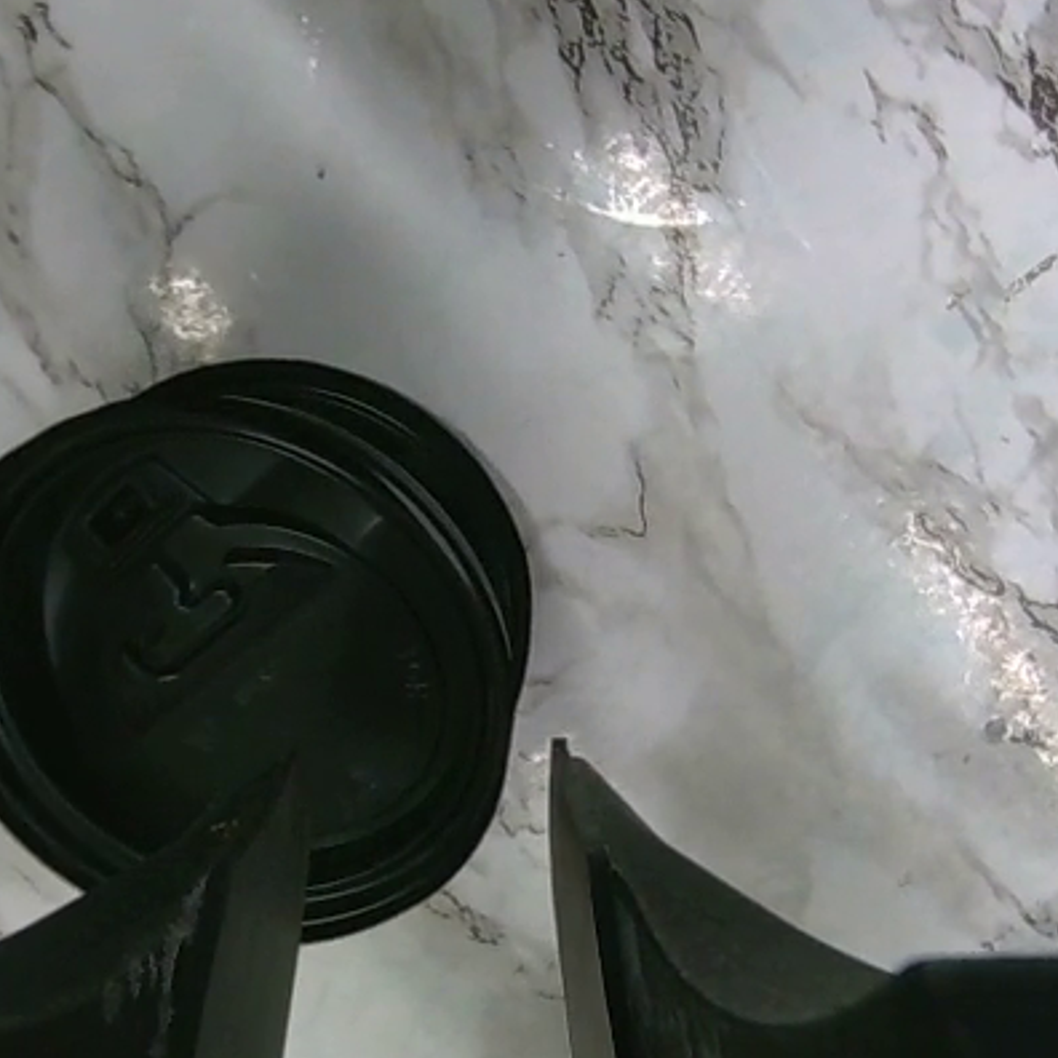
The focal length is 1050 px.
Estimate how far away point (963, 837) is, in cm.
20.6
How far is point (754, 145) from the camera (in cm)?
18.4
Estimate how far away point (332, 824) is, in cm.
17.5
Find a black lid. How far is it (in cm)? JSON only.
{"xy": [199, 522], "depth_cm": 15.8}
